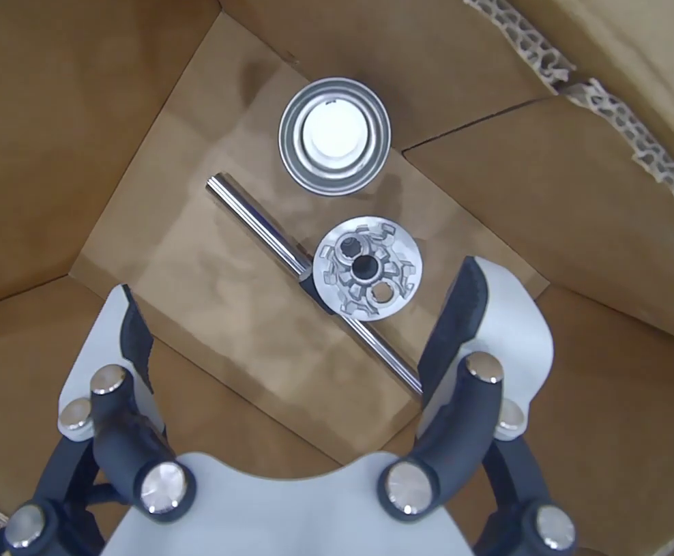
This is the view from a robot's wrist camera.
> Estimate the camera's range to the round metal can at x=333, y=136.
115 mm
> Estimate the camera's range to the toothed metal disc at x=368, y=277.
187 mm
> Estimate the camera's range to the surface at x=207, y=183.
207 mm
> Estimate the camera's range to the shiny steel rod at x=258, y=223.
216 mm
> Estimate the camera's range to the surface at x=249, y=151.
212 mm
